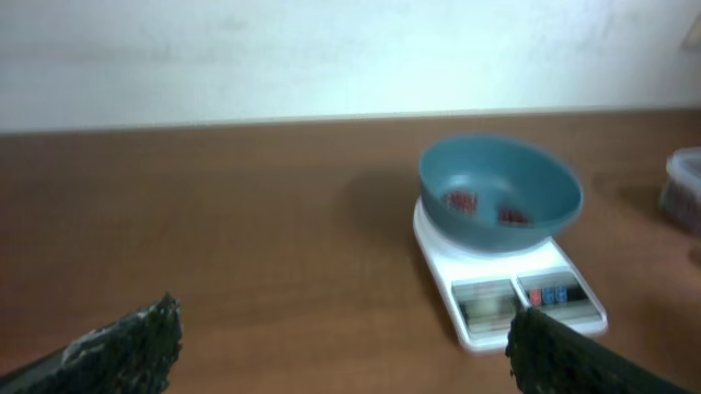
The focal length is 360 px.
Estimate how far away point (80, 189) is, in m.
0.488
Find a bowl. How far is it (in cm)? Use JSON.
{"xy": [519, 187], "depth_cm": 44.1}
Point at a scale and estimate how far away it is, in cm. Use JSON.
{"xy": [493, 284], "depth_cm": 36.7}
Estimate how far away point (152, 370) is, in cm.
8.3
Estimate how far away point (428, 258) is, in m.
0.395
